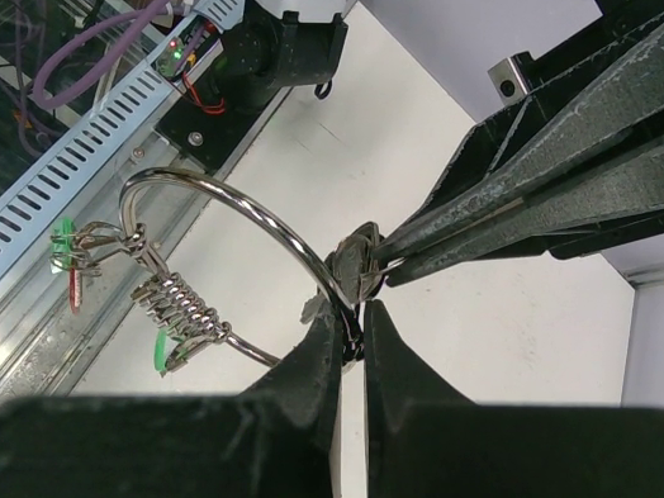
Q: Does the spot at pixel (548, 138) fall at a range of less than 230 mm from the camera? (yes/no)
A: Yes
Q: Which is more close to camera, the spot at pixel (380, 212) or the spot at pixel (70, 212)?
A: The spot at pixel (70, 212)
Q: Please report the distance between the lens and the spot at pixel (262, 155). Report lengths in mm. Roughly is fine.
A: Roughly 528 mm
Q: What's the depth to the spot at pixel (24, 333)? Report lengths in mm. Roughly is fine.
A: Roughly 385 mm
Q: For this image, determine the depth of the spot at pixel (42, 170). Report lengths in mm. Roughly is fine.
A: Roughly 418 mm
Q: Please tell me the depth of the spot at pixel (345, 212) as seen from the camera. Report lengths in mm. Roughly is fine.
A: Roughly 567 mm
